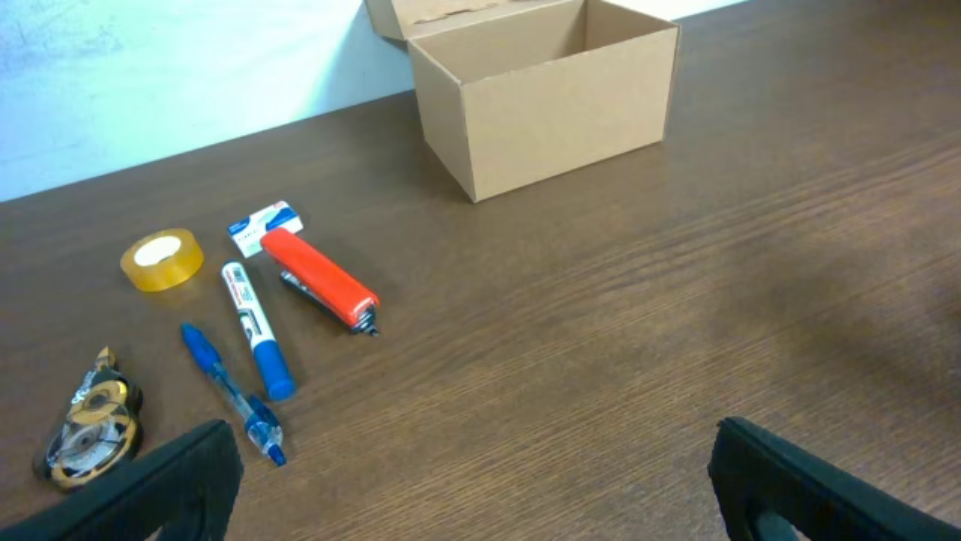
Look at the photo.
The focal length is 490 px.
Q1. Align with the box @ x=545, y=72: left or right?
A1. right

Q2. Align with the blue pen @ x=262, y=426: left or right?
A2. left

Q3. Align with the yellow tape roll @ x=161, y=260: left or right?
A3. left

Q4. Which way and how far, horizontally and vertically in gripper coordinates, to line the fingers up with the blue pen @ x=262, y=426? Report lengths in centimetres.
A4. left by 11.8 and down by 11.7

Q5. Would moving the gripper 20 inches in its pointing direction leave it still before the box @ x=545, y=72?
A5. No

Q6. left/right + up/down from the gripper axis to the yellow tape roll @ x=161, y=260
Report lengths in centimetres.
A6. left by 24.3 and down by 8.1

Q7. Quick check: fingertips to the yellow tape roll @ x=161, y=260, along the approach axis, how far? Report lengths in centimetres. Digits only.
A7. 26.2

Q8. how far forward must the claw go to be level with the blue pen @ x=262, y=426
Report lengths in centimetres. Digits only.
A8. 12.7

